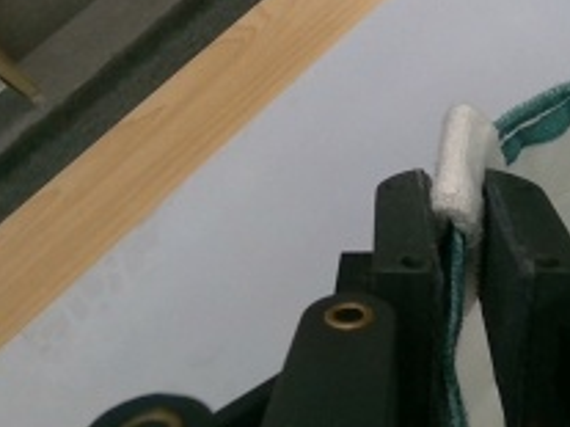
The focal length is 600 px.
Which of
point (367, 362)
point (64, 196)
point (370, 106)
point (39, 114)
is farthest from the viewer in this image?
point (39, 114)

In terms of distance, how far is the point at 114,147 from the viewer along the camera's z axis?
1.325 feet

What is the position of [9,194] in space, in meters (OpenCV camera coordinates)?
(-0.525, -0.040, 1.274)

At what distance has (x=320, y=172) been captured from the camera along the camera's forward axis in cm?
31.9

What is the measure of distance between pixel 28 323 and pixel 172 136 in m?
0.132

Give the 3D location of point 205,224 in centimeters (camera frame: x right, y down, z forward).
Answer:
(-4.1, 0.6, 33.1)

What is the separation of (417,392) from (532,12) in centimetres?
29.8

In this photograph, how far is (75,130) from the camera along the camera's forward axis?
4.240 ft

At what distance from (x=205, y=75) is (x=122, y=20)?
3.417 feet

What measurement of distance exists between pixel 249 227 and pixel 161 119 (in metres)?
0.120

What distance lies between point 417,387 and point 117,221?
1.042 ft

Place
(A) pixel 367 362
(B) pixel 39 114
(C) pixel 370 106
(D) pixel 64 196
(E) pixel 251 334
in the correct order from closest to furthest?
(A) pixel 367 362 → (E) pixel 251 334 → (C) pixel 370 106 → (D) pixel 64 196 → (B) pixel 39 114

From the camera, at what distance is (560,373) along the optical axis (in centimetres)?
7.3

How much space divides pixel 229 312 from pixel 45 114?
1.115 m

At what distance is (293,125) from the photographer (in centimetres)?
33.9

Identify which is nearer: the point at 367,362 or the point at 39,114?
the point at 367,362

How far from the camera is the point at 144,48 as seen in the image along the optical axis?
52.31 inches

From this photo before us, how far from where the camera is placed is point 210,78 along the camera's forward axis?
402 mm

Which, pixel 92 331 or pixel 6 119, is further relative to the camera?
pixel 6 119

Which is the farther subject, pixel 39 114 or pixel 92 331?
pixel 39 114

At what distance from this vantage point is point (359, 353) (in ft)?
0.216

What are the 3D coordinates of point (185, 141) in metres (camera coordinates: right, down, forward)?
(-0.059, -0.045, 0.385)

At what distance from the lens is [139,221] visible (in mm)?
347
